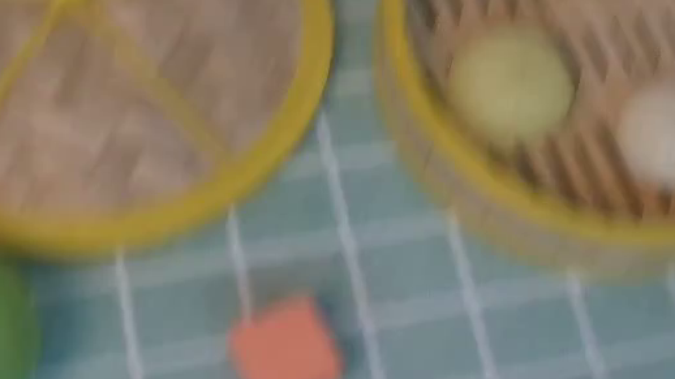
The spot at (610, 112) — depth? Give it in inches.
I'd say 21.5 in.
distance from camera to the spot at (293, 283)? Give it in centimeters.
That's 53.0 cm.
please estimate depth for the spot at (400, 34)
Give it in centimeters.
Estimated at 50.0 cm.
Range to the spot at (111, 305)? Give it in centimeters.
Depth: 51.8 cm.
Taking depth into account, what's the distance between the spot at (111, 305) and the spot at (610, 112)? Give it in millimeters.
I get 241 mm.
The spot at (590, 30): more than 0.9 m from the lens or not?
no
